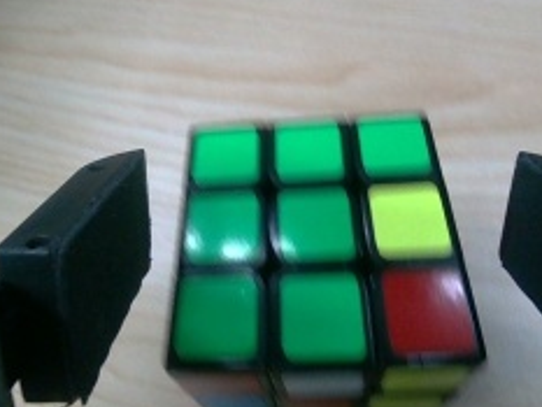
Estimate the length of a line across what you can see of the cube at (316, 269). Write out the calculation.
Actual size ≈ 5.4 cm
Endpoints: (177, 269), (464, 269)
Apparent size = 464 - 177 = 287 px
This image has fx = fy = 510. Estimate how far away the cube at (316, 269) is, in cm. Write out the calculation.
Distance from the camera = focal length * actual size / apparent size = 510 * 5.4 / 287 = 9.6 cm
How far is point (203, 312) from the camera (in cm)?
9.3
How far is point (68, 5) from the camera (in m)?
0.247
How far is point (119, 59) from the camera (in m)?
0.220
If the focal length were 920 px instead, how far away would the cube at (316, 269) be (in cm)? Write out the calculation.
Distance from the camera = focal length * actual size / apparent size = 920 * 5.4 / 287 = 17.3 cm
